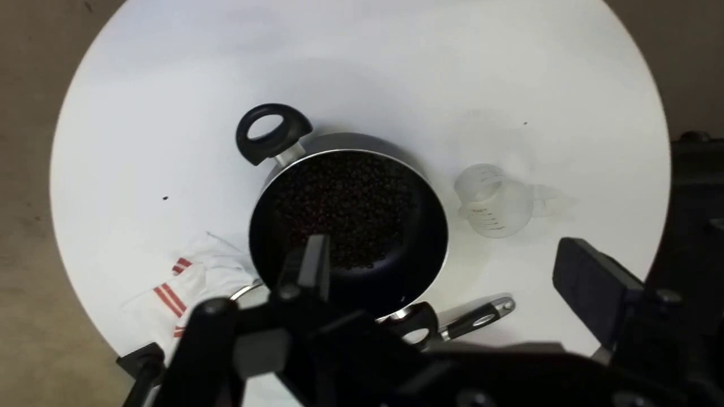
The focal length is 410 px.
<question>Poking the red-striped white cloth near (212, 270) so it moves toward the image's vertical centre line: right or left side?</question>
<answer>left</answer>
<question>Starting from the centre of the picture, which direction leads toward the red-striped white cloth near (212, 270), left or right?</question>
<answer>left</answer>
